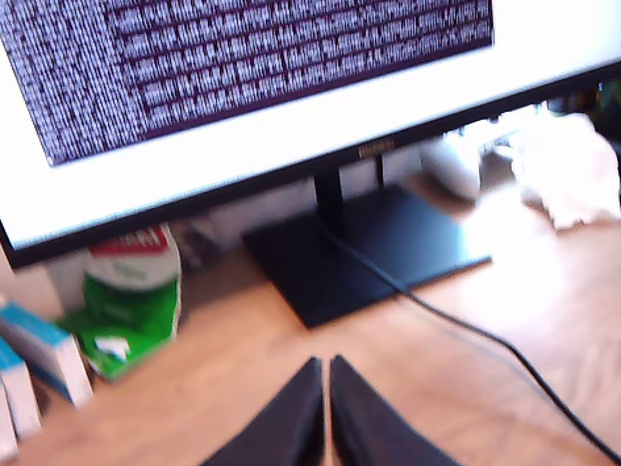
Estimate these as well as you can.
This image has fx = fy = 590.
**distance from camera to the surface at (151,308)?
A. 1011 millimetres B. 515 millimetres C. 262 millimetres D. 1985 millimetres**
B.

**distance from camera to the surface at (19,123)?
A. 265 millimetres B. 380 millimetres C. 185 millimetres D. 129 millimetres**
B.

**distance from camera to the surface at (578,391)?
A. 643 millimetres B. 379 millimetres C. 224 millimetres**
B.

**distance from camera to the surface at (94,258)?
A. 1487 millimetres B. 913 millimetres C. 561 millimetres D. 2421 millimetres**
C.

